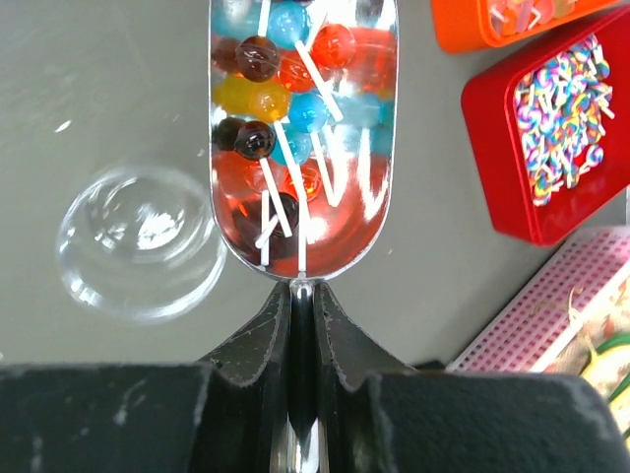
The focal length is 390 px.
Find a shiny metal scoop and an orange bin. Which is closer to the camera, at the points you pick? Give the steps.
Shiny metal scoop: at (320, 58), depth ~ 12.7 cm
Orange bin: at (465, 30), depth ~ 31.6 cm
Depths: 12.7 < 31.6
Answer: shiny metal scoop
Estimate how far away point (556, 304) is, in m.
0.422
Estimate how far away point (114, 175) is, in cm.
27.5
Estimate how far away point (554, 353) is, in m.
0.375
